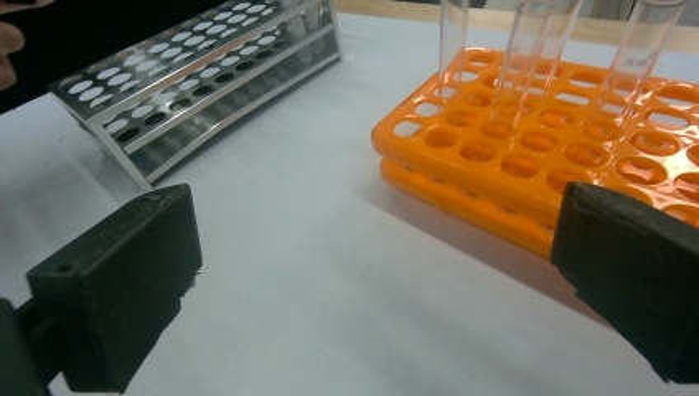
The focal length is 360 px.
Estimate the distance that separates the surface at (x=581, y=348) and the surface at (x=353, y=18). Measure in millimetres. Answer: Roughly 444 millimeters
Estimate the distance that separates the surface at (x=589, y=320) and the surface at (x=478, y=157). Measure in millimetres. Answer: Roughly 95 millimeters
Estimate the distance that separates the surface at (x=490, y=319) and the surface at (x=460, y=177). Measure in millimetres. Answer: Roughly 72 millimeters
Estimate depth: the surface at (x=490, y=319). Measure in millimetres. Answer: Roughly 176 millimeters
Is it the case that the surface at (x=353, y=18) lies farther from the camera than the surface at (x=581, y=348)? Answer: Yes
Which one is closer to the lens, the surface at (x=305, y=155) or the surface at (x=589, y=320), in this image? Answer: The surface at (x=589, y=320)
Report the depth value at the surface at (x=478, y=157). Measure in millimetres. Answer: Roughly 196 millimeters
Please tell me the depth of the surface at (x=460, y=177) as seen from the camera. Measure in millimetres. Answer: Roughly 186 millimeters
